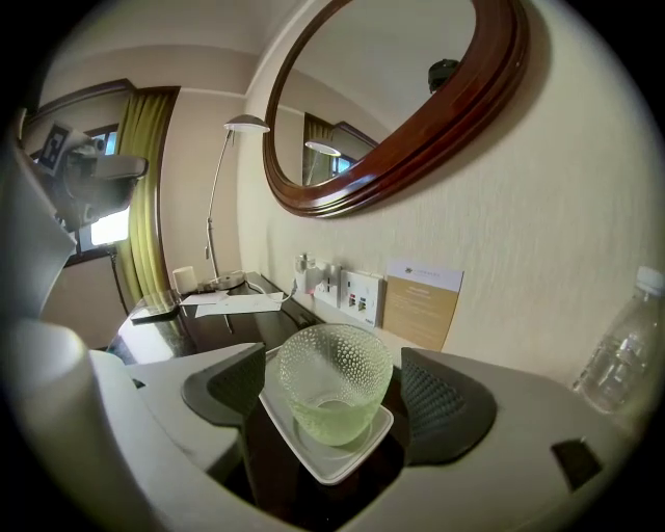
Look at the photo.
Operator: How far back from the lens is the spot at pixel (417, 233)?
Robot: 185 mm
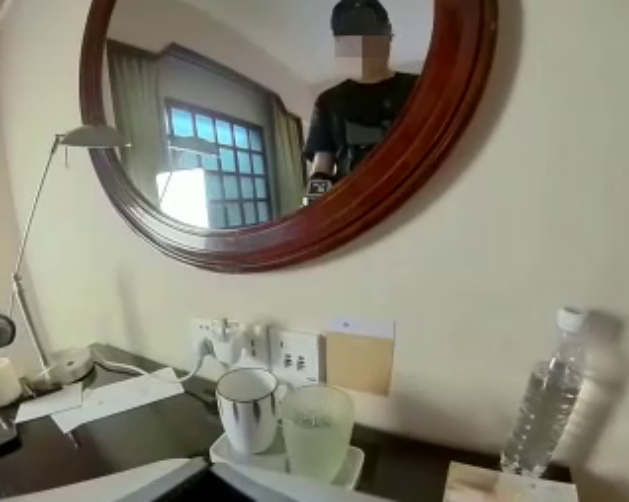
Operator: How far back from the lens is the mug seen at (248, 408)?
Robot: 295 mm
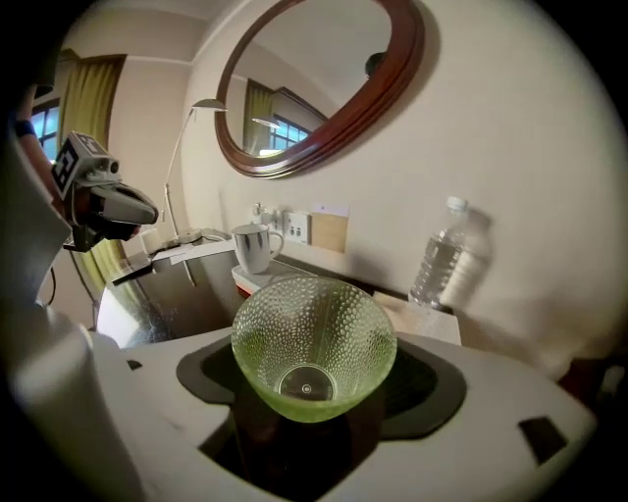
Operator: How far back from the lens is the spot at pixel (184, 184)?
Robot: 902 mm
